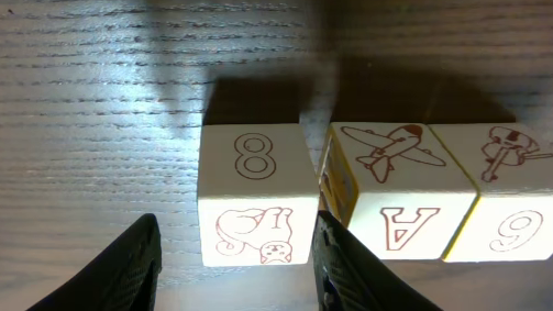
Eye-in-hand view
1. If the blocks is to end up where the end cube @ 519,191 is now, must it go left or right in the camera view?
Right
2. If the photo were rotated 90 degrees clockwise, would the blocks appear below or above the end cube @ 519,191?
Above
